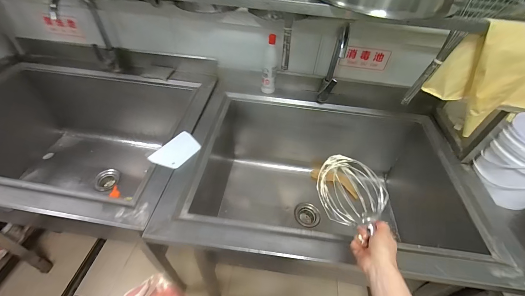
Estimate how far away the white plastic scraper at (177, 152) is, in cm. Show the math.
Opposite edges: (153, 163), (191, 134)
True size: about 15.4 cm
Apparent size = sqrt((191 - 153)^2 + (163 - 134)^2) = 48 px
Focal length: about 250 px
Distance from the camera = focal length * true size / apparent size = 250 * 15.4 / 48 = 80.2 cm
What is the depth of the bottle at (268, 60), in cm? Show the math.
Opposite edges: (271, 33), (267, 94)
True size: about 24.5 cm
Apparent size = sqrt((271 - 267)^2 + (94 - 33)^2) = 61 px
Distance from the camera = focal length * true size / apparent size = 250 * 24.5 / 61 = 100.4 cm
